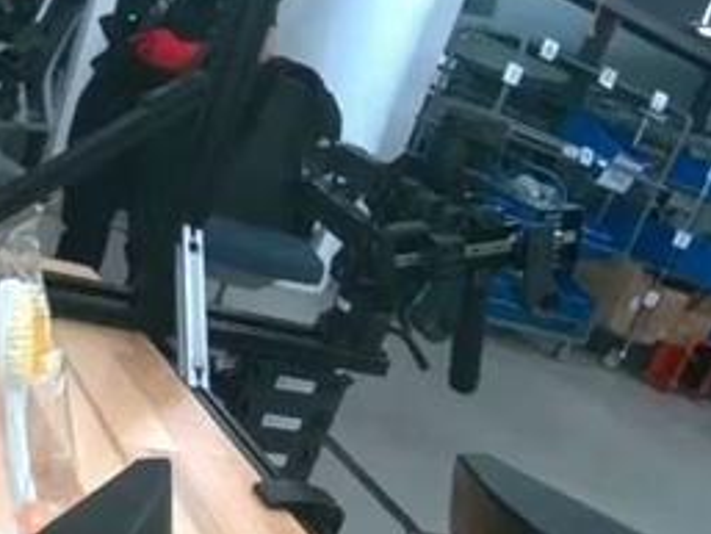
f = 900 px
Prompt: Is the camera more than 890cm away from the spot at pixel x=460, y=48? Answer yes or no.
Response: no

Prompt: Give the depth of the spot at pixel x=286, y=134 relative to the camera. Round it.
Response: 347cm

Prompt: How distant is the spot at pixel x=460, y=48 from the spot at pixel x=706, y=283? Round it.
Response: 191cm

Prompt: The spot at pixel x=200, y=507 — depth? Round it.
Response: 54cm

